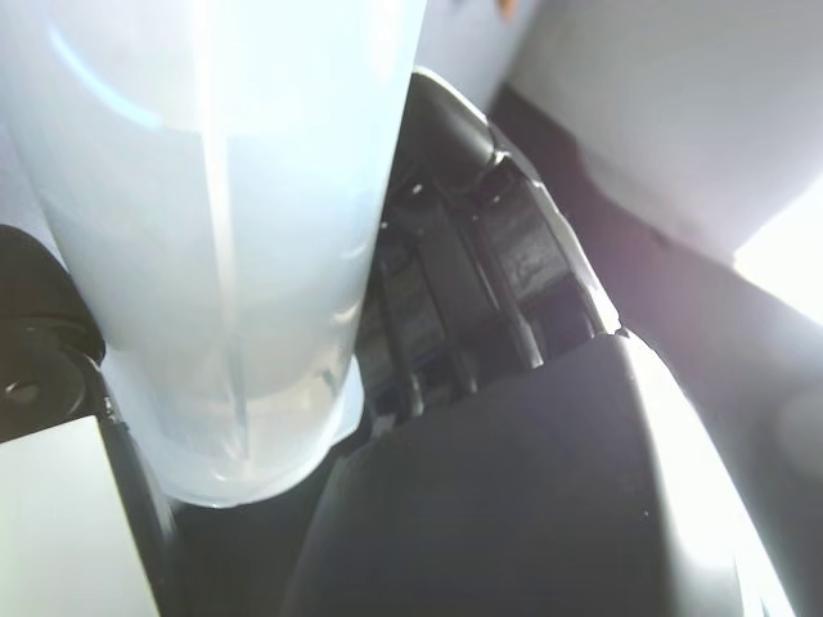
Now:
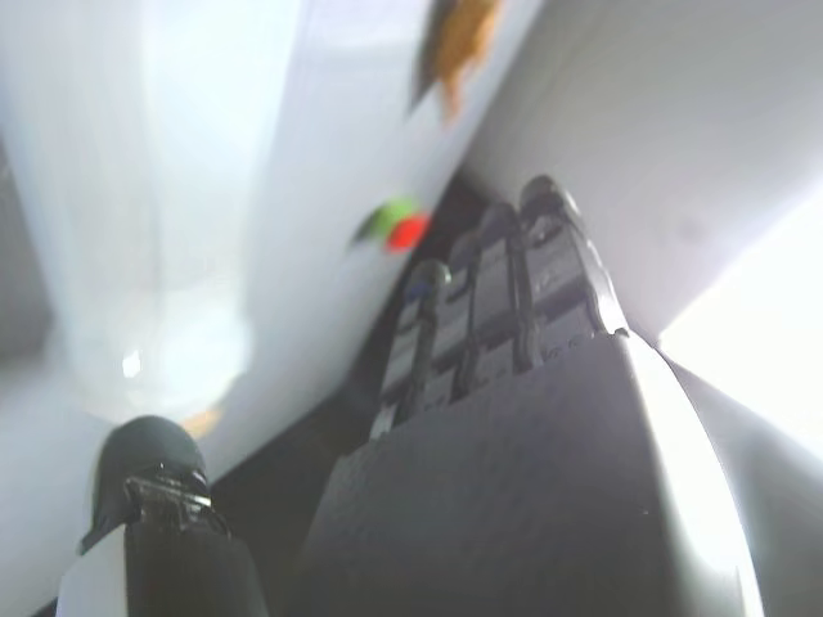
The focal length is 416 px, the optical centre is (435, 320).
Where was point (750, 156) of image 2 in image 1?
out of view
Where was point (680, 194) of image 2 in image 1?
[772, 77]
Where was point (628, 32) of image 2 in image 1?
out of view
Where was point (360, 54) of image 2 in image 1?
out of view
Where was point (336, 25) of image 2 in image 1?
out of view
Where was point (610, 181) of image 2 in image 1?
[686, 65]
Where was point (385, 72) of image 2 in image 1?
out of view
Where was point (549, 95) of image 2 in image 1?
out of view
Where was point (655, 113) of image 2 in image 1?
out of view
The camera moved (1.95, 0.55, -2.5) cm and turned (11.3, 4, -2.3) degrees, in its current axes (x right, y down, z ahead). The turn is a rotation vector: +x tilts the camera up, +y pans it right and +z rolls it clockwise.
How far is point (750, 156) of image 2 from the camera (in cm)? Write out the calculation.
Same point in image 1: out of view, so can't triangulate
Depth by eye ≈ 40.3 cm
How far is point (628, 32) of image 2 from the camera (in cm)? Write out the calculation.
Same point in image 1: out of view, so can't triangulate
Depth by eye ≈ 38.8 cm
